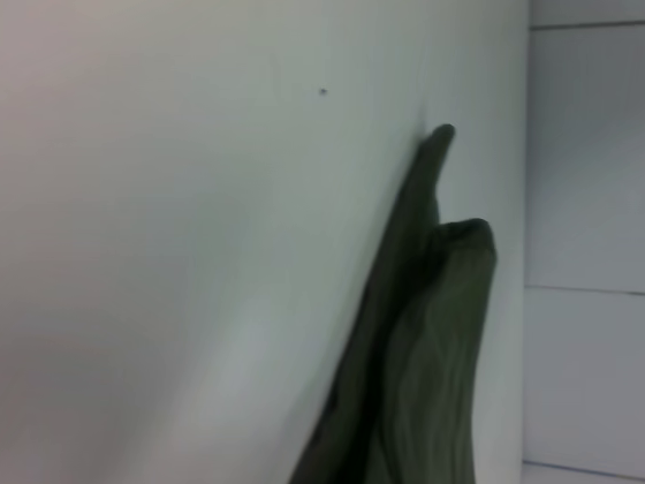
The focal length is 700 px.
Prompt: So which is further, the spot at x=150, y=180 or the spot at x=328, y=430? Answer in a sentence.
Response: That's the spot at x=328, y=430.

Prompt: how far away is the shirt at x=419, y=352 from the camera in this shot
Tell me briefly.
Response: Approximately 10.8 inches.

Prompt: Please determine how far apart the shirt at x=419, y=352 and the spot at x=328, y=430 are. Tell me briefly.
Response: roughly 2.2 inches

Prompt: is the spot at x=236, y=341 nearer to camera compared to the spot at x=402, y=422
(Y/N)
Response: Y

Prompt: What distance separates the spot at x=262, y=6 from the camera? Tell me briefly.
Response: About 6.8 inches from the camera.

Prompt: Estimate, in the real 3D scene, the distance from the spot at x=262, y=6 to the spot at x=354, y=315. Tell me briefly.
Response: Around 4.9 inches.

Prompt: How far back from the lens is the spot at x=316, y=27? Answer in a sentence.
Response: The camera is 8.2 inches from the spot at x=316, y=27.

